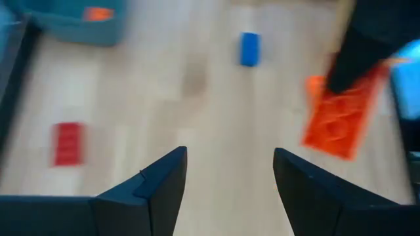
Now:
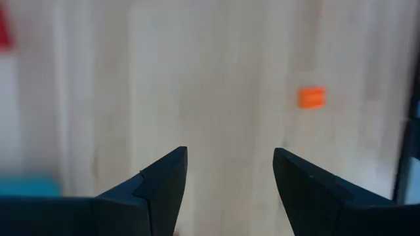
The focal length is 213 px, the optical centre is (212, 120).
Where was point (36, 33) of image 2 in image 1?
[100, 151]
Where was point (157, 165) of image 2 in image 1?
on the gripper
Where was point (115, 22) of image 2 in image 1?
[164, 141]
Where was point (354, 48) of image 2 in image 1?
[353, 156]
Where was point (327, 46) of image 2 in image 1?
[331, 156]
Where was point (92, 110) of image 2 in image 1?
hidden
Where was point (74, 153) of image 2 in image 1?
out of view
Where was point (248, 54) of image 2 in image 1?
[269, 164]
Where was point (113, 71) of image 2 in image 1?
hidden
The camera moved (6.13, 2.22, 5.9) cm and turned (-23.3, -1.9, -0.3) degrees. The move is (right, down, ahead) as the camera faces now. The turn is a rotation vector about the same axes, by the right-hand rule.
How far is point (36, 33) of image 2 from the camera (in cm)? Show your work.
In image 1: (100, 151)
Lens distortion: small
Without the rotation = (100, 151) rotated by (23.3, 1.9, 0.3) degrees = (106, 62)
Parallax in x = 106 - 36 = 70 px
Pixels from centre = 106 - 212 = -106 px
Depth = (focal length · move right - pixels from centre · move ahead) / parallax = (213 · 6.13 - (-106) · 5.9) / 70 = (1305.69 - (-625.4)) / 70 = 1931.09 / 70 = 27.6 cm
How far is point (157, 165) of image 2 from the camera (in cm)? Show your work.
In image 1: it moves with the camera, so can't triangulate
Estimated depth ≈ 8.2 cm
